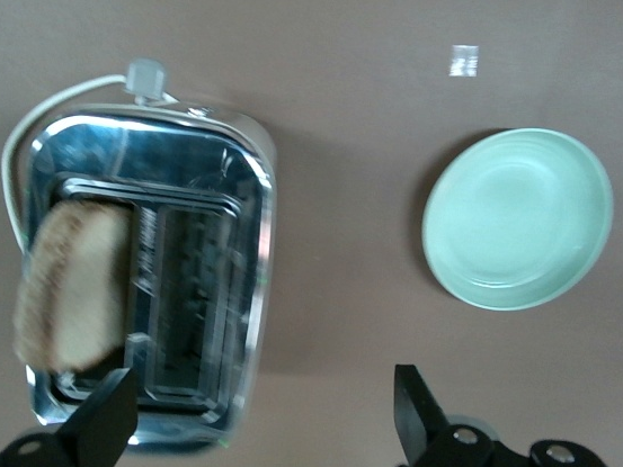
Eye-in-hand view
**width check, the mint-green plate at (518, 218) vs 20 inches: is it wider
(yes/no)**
No

